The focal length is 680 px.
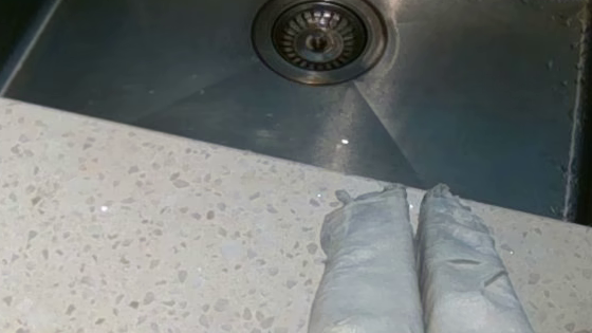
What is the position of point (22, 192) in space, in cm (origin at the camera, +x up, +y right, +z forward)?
(-1.1, -10.3, 26.6)

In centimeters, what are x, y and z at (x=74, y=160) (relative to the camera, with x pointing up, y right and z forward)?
(0.2, -8.5, 27.3)

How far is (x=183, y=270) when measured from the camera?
0.246m

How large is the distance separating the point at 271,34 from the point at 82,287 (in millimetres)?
425

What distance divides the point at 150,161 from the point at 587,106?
0.418 metres

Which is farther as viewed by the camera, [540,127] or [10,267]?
[540,127]

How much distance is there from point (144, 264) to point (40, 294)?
0.037m

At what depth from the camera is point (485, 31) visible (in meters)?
0.623

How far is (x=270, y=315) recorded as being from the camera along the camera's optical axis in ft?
0.771

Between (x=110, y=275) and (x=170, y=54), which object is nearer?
(x=110, y=275)

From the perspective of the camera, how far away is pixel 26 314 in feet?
0.781

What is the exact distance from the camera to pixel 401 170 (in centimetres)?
54.7

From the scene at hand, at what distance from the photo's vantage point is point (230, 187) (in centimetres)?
26.4

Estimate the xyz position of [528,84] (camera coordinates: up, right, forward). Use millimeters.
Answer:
(70, 200, 587)

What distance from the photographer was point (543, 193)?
1.714 feet

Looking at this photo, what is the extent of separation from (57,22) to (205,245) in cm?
46.2

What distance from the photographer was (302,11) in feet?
2.123

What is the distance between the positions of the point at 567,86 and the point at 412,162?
0.157 metres

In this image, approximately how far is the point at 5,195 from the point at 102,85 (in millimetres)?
354

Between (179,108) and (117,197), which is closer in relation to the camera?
(117,197)

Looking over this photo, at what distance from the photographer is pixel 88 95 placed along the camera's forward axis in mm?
600
